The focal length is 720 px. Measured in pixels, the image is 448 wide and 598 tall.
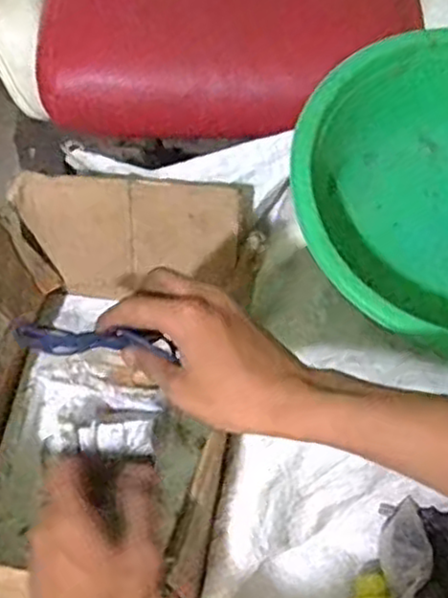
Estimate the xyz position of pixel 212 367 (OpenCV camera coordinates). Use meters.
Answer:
(-0.006, 0.039, 0.400)

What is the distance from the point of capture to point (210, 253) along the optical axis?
2.072ft

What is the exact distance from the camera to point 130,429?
0.68 meters

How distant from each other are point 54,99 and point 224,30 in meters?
0.17

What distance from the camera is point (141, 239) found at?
0.64m

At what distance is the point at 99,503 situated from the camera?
0.42 metres

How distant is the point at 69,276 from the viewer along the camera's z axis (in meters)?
0.65

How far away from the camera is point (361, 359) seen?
1.939 ft

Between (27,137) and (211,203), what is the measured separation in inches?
12.57

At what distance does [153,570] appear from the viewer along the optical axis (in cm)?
41.0

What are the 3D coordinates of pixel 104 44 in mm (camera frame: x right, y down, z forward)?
(-108, -230, 689)

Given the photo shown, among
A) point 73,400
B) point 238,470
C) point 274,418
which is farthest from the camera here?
point 73,400

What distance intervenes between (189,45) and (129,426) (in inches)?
13.96

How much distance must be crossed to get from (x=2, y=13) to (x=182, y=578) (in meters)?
0.55

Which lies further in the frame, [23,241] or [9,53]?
[9,53]

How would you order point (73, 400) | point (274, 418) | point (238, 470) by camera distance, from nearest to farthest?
1. point (274, 418)
2. point (238, 470)
3. point (73, 400)

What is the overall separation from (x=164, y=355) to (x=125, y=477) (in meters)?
0.08

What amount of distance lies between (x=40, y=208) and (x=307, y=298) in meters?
0.24

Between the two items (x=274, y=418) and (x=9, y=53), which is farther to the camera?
(x=9, y=53)

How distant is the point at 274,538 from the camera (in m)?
0.59

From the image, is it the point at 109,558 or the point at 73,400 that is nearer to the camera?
the point at 109,558

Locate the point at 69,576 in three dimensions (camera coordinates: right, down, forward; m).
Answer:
(-0.084, 0.152, 0.388)

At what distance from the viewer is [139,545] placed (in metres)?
0.41
